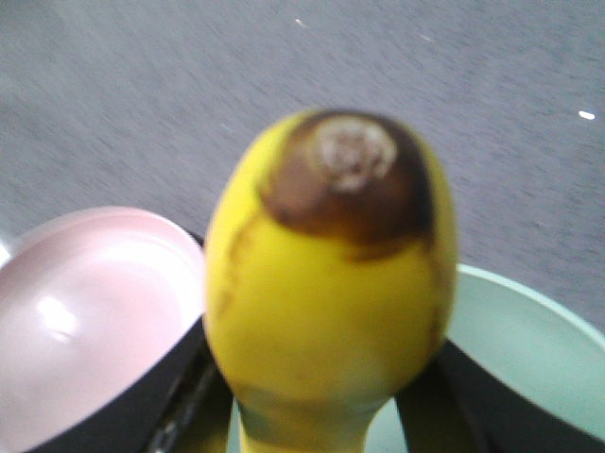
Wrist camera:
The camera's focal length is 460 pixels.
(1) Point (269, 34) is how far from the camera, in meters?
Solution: 0.467
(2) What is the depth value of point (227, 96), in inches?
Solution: 16.8
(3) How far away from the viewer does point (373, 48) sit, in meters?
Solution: 0.423
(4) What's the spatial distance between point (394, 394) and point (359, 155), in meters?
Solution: 0.051
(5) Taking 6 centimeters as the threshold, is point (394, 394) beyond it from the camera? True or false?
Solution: True
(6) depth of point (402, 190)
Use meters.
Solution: 0.070
